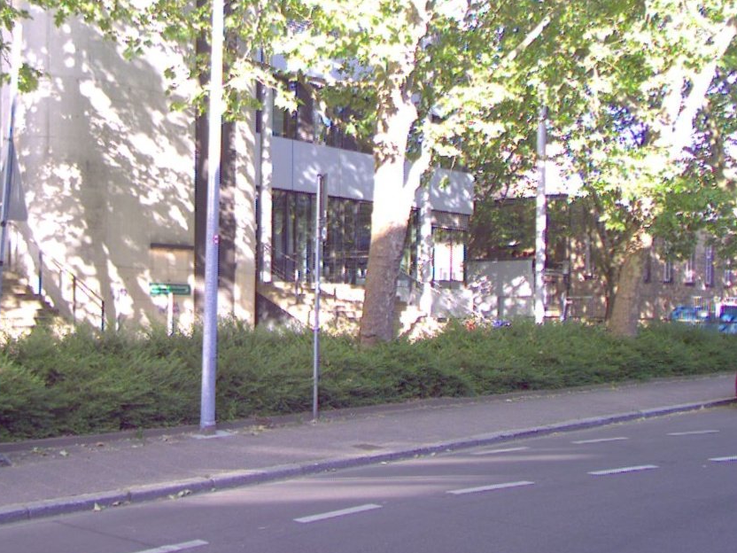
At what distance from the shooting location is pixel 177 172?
66.7 feet

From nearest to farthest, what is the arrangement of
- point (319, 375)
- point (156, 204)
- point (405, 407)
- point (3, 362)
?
point (3, 362) < point (319, 375) < point (405, 407) < point (156, 204)

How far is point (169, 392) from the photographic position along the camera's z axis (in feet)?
34.1

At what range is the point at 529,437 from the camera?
39.1 feet

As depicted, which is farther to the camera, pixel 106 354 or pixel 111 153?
pixel 111 153

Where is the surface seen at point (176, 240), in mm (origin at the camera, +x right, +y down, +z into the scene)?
(-4487, -827, 20285)

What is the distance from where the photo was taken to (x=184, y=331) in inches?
500

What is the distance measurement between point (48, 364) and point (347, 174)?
2355 cm

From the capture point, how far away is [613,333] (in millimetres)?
20892

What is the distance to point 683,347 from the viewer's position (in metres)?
21.8

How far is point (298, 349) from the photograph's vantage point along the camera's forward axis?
13.3 metres

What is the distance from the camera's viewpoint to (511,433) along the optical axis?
12.0m

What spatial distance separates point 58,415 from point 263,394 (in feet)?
10.1

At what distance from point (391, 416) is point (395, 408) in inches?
29.5

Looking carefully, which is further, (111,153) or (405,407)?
(111,153)

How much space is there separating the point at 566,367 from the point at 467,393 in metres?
3.38

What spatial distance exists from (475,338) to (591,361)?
115 inches

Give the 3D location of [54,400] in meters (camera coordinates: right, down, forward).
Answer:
(-3.37, 1.29, 9.06)

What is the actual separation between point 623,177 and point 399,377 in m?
7.81

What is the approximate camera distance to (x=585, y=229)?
5278 cm

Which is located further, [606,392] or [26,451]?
[606,392]

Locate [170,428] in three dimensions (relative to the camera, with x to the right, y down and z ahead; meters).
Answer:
(-2.31, 1.72, 10.07)

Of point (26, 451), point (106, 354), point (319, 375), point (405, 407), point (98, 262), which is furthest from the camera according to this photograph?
point (98, 262)
